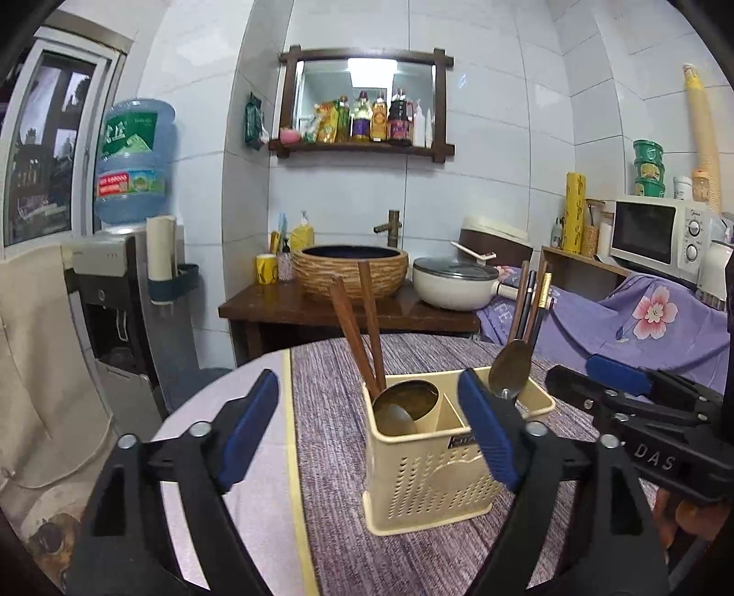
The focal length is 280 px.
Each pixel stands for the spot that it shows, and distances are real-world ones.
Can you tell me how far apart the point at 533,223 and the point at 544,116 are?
1.892ft

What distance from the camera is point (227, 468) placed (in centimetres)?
6.2

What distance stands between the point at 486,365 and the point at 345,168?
0.95 meters

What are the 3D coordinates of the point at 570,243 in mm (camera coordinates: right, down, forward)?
(894, -233, 987)

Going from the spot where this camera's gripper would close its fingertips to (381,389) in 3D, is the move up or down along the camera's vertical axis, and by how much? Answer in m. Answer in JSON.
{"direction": "down", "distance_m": 0.034}

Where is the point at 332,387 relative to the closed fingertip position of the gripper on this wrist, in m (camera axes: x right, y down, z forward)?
(-0.056, 0.112, 0.309)

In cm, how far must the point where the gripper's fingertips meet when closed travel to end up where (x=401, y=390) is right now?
5.4

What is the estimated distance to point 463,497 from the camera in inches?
7.66

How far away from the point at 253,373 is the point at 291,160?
969 millimetres

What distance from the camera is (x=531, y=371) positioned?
19.38 inches

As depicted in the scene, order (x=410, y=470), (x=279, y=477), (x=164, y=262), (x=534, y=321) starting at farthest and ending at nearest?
1. (x=164, y=262)
2. (x=279, y=477)
3. (x=534, y=321)
4. (x=410, y=470)

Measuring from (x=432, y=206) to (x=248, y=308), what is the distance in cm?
83.5

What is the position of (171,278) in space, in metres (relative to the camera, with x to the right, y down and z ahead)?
(-0.526, -0.049, 0.628)

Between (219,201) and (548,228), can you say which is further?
(548,228)

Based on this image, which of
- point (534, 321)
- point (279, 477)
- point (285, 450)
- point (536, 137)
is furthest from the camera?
point (536, 137)

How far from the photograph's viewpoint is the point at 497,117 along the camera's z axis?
1003mm

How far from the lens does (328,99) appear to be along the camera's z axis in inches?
40.16

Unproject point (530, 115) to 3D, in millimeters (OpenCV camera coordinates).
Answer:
(786, -871, 983)

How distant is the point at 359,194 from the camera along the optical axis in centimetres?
113.1

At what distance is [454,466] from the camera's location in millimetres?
169

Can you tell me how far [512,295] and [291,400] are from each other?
66.8cm

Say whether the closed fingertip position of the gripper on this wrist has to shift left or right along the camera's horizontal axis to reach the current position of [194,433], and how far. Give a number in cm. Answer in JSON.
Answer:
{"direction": "left", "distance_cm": 5.3}

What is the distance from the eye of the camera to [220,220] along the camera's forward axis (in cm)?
77.2

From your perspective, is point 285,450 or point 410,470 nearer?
point 410,470

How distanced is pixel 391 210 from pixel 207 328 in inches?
31.97

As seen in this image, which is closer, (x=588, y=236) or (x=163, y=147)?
(x=163, y=147)

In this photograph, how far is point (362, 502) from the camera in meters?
0.24
